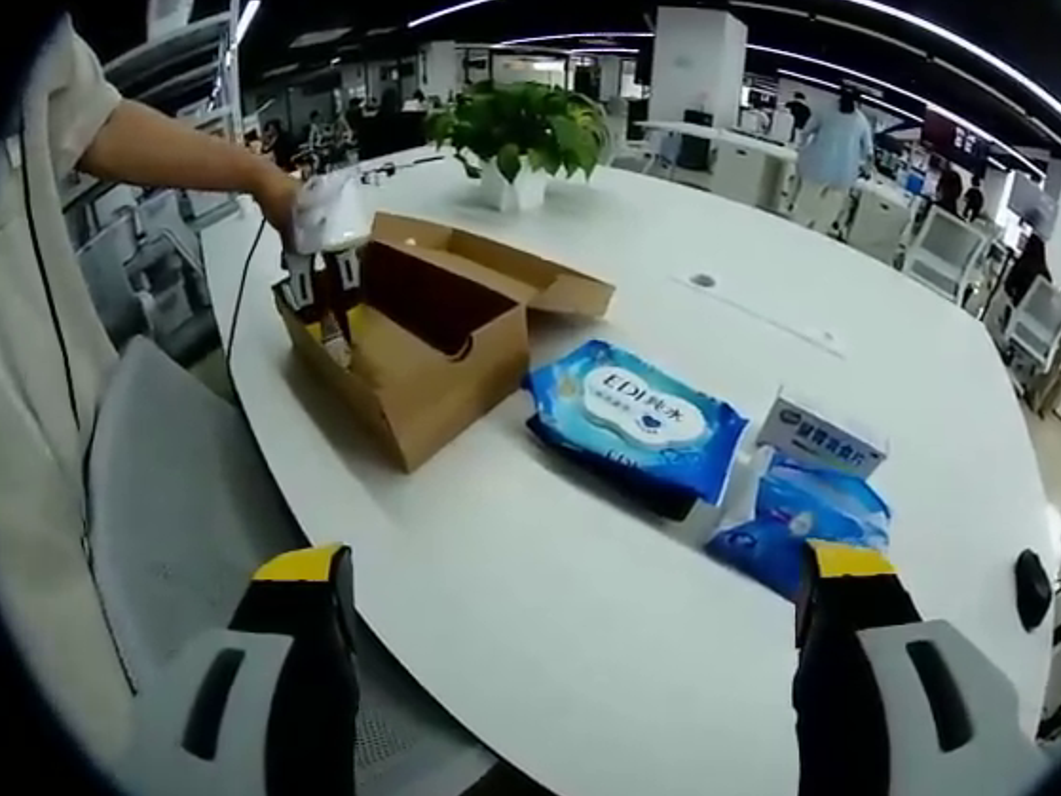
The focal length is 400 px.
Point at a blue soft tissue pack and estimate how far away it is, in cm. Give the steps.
Pixel: (619, 415)
Edges: (530, 372), (725, 475)
Apparent span = sqrt((725 - 530)^2 + (475 - 372)^2) = 221 px
Actual span: about 17.4 cm
Depth = focal length * actual span / apparent span = 400 * 17.4 / 221 = 31.5 cm
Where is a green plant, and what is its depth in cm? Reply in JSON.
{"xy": [509, 124], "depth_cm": 63.7}
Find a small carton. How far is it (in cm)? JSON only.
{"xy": [439, 329], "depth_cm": 44.2}
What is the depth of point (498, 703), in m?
0.18
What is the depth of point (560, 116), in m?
0.65
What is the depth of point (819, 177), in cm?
202.6
